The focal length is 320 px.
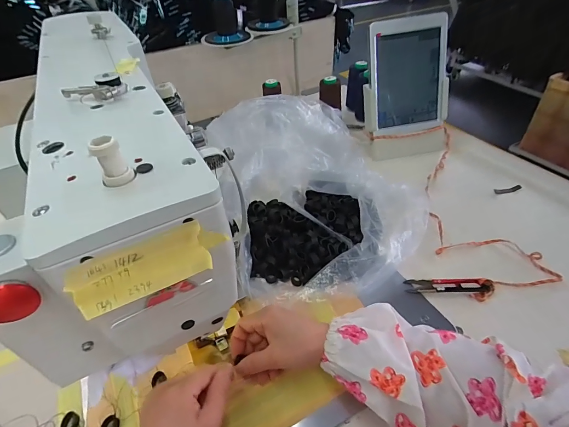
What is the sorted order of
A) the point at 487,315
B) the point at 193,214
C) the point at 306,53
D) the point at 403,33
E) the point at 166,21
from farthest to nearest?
the point at 306,53 → the point at 166,21 → the point at 403,33 → the point at 487,315 → the point at 193,214

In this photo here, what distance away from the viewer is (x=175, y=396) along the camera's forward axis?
292mm

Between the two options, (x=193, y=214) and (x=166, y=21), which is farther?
(x=166, y=21)

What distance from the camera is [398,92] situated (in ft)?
2.027

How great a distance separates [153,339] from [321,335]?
16.0 centimetres

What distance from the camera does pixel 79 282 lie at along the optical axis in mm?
189

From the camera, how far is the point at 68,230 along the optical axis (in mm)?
185

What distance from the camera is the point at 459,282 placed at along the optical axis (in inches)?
16.84

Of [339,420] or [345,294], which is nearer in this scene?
[339,420]

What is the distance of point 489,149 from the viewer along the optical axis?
2.066ft

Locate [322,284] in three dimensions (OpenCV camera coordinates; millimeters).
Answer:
(50, 94, 427)

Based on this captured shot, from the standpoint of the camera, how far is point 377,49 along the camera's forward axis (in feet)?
1.916

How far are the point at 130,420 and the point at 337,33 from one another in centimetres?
118.8

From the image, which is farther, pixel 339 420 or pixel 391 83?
pixel 391 83

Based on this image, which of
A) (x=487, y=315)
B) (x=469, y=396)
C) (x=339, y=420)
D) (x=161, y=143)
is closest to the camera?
(x=161, y=143)

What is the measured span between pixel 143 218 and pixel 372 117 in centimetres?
54.9

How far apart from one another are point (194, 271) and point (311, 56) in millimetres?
1142

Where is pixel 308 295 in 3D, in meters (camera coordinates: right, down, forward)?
(0.031, 0.108, 0.427)

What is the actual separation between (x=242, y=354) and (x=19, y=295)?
9.15 inches

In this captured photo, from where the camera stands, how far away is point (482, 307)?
410 mm

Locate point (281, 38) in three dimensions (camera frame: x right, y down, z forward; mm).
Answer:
(-8, -495, 917)

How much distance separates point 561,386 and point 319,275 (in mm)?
254

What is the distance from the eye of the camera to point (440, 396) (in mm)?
288
